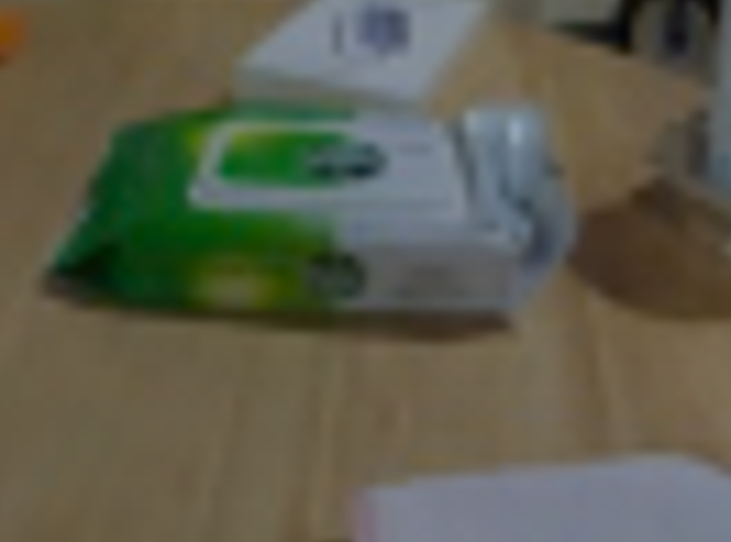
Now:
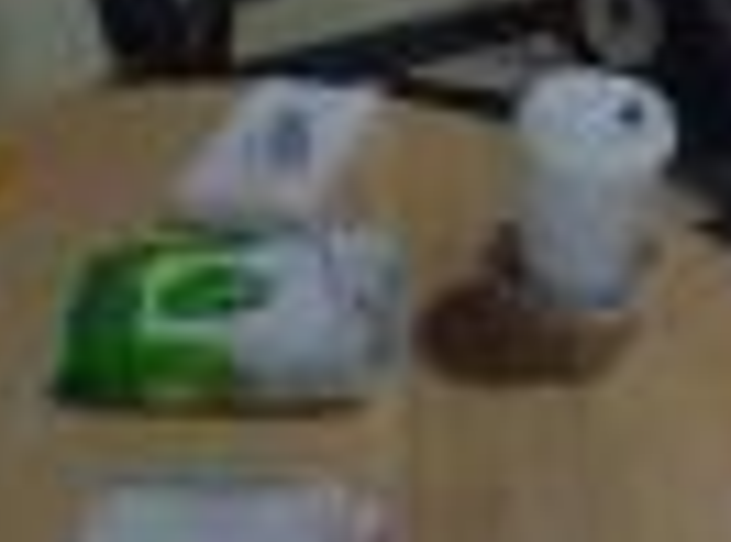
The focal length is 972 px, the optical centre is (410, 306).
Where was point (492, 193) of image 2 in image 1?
[633, 119]
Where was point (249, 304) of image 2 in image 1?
[353, 173]
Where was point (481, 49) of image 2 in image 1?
hidden
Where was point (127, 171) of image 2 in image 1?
[173, 57]
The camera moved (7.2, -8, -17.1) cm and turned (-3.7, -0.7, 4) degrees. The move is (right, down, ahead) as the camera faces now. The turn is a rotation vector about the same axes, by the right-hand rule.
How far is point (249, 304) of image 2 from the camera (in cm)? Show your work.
In image 1: (353, 173)
Lens distortion: small
Without the rotation = (353, 173) rotated by (3.7, 0.7, -4) degrees = (353, 113)
Parallax in y = 113 - 304 = -191 px
Pixels from centre = 113 - 306 = -193 px
Depth = (focal length * move down - pixels from centre * move ahead) / parallax = (972 * (-8) - (-193) * (-17.1)) / (-191) = (-7776 - 3300.3) / (-191) = -11076.3 / (-191) = 58.0 cm
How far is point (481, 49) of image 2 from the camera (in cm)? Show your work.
In image 1: hidden, so can't triangulate
Depth by eye ~ 283.1 cm
